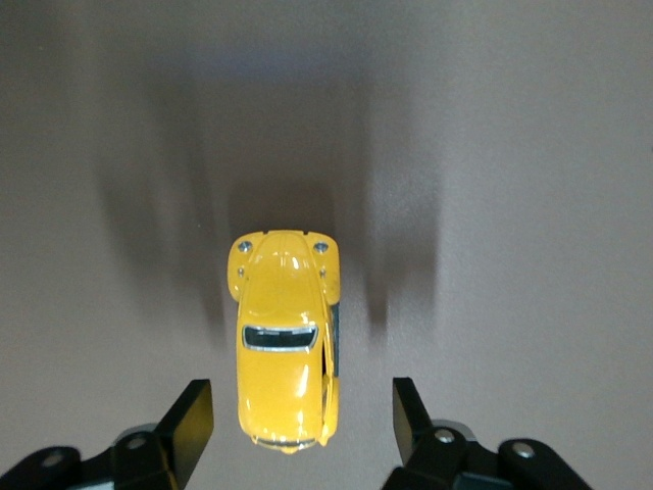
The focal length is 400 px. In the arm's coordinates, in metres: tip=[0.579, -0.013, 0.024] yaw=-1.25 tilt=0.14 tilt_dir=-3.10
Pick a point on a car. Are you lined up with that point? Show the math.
Car: pixel (283, 337)
Going straight down, the gripper lands at: (303, 390)
Gap right in the image ~ -0.004 m
Gap up in the image ~ 0.034 m
Image right, in the arm's axes = (cos(yaw), sin(yaw)) = (cos(-1.25), sin(-1.25)) = (0.315, -0.949)
Image up, in the arm's axes = (-sin(yaw), cos(yaw)) = (0.949, 0.315)
Move = gap right * image right + gap up * image up = -0.004 * (0.315, -0.949) + 0.034 * (0.949, 0.315) = (0.031, 0.015) m
Target = tip + move = (0.579, -0.013) + (0.031, 0.015) = (0.610, 0.002) m
Length of the move = sqrt(0.031**2 + 0.015**2) = 0.034 m
Lined up (within 0.02 m)? 0.034 >= 0.02, so no
